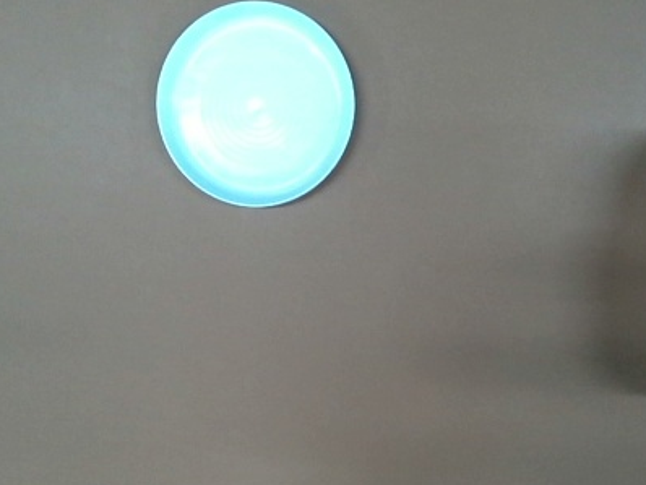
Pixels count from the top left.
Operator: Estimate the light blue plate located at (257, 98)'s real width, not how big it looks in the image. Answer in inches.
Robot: 7.3 inches
